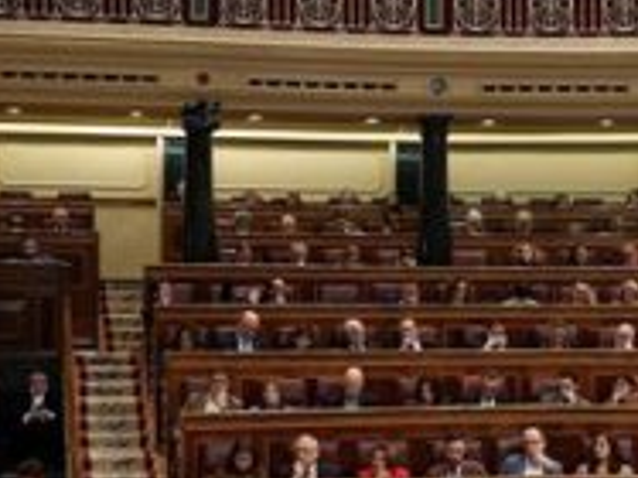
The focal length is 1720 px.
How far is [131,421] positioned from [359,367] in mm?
1968

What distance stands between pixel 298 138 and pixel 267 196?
756 mm

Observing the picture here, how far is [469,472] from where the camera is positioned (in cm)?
964

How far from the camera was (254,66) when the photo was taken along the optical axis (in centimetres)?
1610

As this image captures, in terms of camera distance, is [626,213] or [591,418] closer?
[591,418]

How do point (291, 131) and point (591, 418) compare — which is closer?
point (591, 418)

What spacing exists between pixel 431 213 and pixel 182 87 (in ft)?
8.58

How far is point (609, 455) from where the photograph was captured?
9979 mm

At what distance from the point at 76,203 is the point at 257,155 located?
241 centimetres

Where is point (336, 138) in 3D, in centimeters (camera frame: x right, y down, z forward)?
(20, -112, 1948)

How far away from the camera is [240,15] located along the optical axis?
16106 mm

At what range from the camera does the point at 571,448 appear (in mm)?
10247

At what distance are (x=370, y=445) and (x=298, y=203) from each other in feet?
27.4

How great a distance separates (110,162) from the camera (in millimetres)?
19002

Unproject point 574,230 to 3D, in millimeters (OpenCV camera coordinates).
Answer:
(2629, -90, 17593)

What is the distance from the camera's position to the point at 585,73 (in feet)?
54.0

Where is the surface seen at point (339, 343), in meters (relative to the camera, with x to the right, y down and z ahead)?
(0.15, 0.77, 12.68)

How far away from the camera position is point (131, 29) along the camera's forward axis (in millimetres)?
15821

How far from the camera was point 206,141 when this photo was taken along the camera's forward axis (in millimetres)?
16252

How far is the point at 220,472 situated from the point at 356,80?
7.11m
